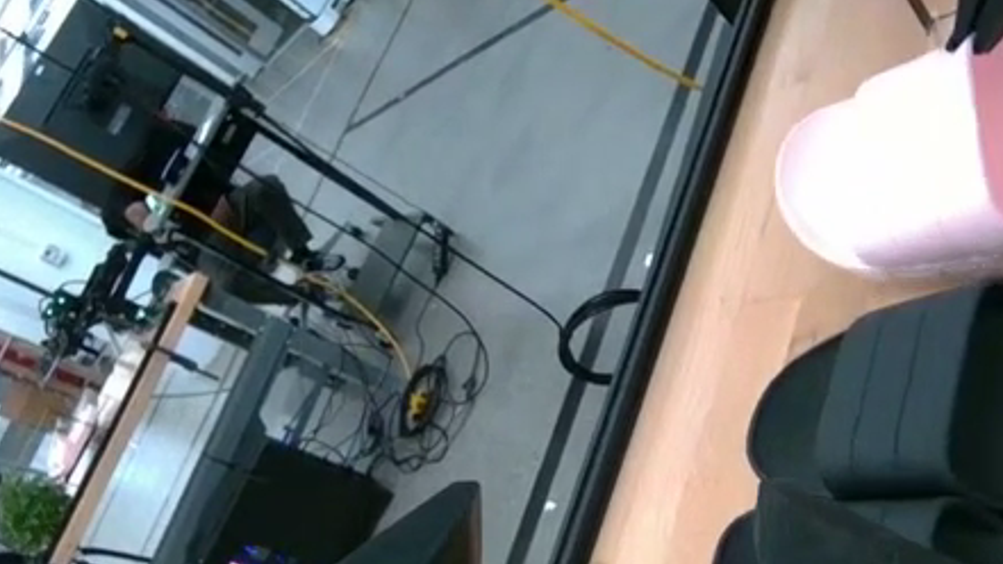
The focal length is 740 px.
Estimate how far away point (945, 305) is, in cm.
28.8
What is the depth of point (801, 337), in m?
0.463
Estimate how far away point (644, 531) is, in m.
0.494
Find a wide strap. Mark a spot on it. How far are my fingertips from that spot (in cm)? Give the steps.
Where the fingertips would meet: at (613, 504), depth ≈ 11.0 cm
Wide strap: at (885, 426), depth ≈ 29.2 cm
Forward = object depth - fingertip depth = 29.2 - 11.0 = 18.2 cm
Right of the fingertips ≈ 12.6 cm
Down from the fingertips ≈ 0.1 cm
Distance = sqrt(forward^2 + right^2 + down^2) = sqrt(18.2^2 + 12.6^2 + 0.1^2) = 22.1 cm
